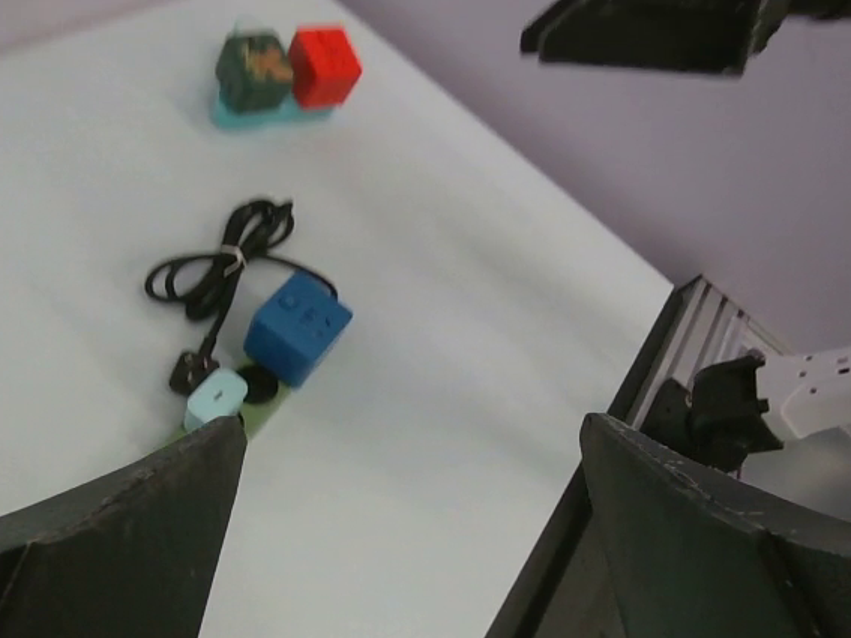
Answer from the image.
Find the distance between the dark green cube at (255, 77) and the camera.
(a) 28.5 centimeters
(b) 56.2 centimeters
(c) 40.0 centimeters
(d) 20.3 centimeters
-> b
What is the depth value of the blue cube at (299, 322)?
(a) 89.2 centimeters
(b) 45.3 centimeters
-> b
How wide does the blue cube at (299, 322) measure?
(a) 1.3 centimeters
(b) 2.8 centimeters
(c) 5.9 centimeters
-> c
